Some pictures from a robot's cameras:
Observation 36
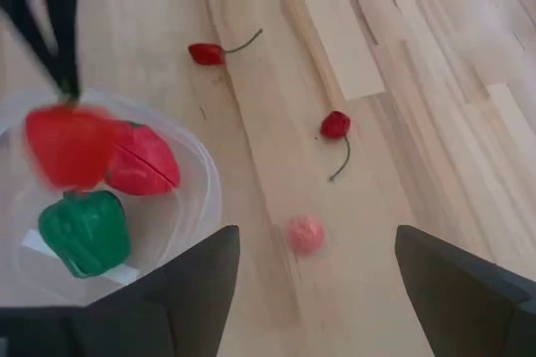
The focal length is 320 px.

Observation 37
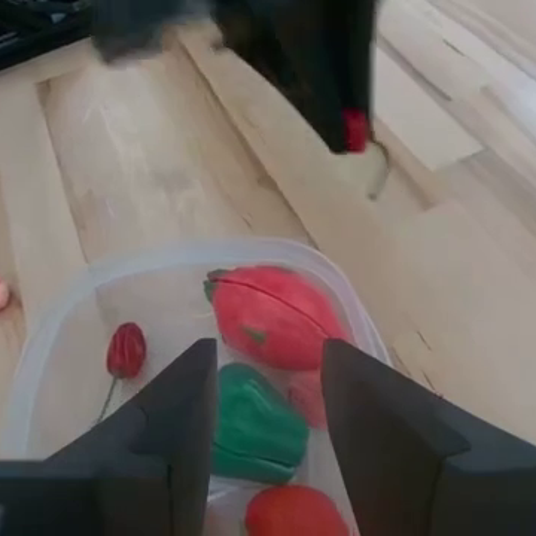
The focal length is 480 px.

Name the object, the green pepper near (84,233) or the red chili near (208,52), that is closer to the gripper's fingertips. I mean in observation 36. green pepper
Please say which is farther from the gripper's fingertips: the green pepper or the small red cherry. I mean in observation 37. small red cherry
